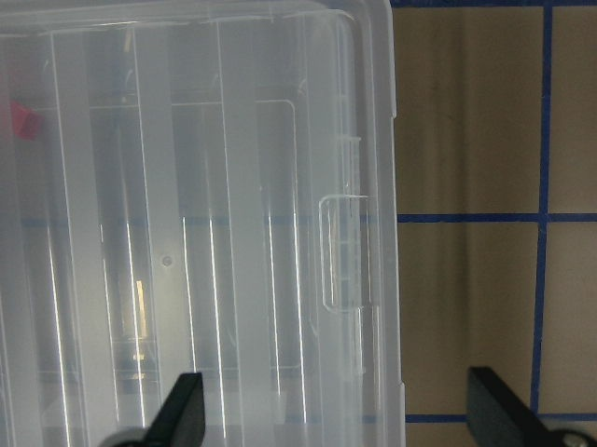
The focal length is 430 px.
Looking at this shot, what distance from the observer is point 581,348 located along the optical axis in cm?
50.8

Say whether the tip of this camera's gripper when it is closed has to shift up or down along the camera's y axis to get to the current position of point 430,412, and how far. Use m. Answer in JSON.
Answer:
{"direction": "down", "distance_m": 0.168}

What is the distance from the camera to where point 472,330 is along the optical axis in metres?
0.508

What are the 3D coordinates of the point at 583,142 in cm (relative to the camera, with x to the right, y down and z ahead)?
(31.9, -9.1, 48.7)

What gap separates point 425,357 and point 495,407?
41.3cm

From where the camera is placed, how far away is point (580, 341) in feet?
1.664

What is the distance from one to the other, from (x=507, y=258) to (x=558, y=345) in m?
0.122

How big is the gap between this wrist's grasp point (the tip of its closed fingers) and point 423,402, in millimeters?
412

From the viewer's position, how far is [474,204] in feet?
1.624

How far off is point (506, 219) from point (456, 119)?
0.127 m

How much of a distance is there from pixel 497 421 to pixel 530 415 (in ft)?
0.038

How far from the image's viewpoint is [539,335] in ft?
1.664

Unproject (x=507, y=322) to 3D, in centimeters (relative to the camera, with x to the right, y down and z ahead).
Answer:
(24.2, 11.6, 50.7)

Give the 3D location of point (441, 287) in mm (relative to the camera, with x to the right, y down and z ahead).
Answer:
(164, 74, 504)

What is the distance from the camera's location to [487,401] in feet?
0.423

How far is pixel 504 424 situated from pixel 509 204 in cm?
42.5

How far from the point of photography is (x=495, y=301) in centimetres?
50.5

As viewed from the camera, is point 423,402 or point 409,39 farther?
point 423,402

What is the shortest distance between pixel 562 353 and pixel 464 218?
0.657 feet

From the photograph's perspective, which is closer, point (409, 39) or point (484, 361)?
point (409, 39)

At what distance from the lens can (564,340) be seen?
1.664 ft

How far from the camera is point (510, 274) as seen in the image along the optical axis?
50.2cm

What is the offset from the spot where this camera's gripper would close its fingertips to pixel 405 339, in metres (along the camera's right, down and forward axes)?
(0.111, 0.079, 0.350)

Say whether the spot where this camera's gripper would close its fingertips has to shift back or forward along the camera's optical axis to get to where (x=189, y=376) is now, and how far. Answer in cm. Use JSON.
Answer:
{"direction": "back", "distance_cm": 2.1}
